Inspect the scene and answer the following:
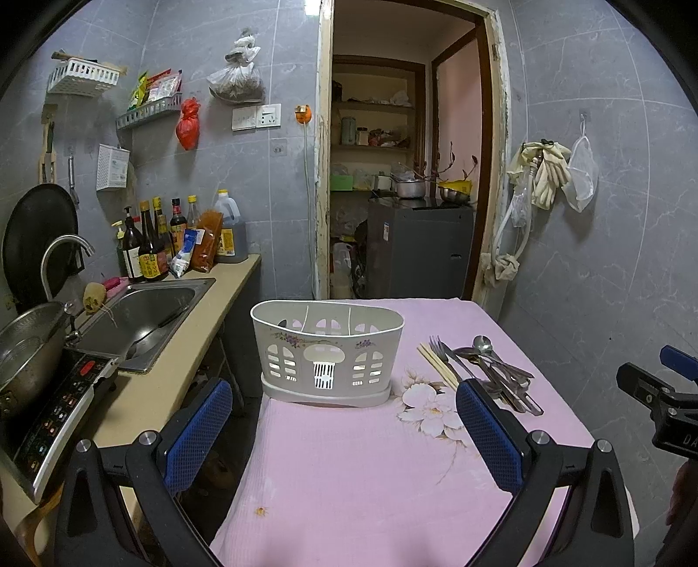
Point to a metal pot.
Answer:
(26, 349)

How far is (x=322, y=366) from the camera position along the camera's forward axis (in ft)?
1.030

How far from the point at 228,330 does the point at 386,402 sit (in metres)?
0.896

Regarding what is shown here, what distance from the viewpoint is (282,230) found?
0.913 m

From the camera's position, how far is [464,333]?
525mm

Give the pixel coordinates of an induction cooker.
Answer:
(57, 405)

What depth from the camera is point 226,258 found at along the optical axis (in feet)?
2.740

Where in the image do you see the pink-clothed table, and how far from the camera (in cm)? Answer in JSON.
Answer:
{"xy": [371, 470], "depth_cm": 26.4}

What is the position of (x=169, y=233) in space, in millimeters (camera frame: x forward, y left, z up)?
(782, 624, 250)

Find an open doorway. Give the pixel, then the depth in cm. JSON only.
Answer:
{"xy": [405, 183], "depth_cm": 150.6}

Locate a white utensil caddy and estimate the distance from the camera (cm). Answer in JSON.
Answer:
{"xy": [327, 351], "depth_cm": 30.2}

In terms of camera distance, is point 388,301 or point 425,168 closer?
point 388,301

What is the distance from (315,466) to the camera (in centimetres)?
26.7

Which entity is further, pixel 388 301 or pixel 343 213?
pixel 343 213

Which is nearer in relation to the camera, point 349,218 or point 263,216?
point 263,216

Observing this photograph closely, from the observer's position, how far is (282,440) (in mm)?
298

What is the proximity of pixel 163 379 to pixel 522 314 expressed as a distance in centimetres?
122.4

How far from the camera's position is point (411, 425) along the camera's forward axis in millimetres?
321

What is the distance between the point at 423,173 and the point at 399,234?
989mm

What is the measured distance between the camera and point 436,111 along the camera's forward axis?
1.584 meters

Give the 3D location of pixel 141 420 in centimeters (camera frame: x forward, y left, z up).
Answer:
(27.7, 29.3, -16.8)

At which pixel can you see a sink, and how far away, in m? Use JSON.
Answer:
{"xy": [144, 312], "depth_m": 0.686}

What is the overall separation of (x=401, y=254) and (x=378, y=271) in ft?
0.897
